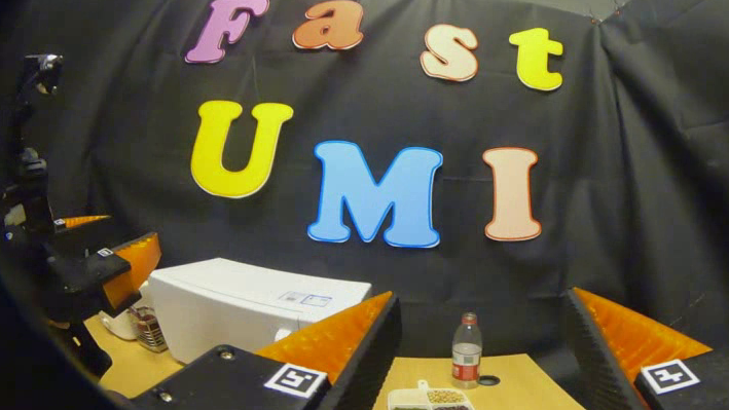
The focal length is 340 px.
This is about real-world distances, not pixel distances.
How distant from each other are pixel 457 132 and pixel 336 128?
33.8 cm

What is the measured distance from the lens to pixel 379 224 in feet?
2.810

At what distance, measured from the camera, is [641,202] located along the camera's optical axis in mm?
665

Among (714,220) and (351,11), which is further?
(351,11)

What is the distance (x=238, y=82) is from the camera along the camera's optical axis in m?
0.922

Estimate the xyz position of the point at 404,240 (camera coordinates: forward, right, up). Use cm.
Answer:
(84.5, 10.0, -10.5)

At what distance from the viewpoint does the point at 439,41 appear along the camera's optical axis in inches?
35.87

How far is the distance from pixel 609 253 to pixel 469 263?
411 mm

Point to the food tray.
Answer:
(432, 408)

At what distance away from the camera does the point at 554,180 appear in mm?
817

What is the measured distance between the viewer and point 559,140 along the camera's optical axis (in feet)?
2.705

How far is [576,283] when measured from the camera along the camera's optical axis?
755mm

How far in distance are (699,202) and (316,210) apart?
3.288ft

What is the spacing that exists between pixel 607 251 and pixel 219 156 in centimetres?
115.1

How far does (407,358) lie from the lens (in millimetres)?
772

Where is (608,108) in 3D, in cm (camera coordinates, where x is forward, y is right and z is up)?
(78.2, 75.2, 33.7)

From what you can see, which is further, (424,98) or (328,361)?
(424,98)

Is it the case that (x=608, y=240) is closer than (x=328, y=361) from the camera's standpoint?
No
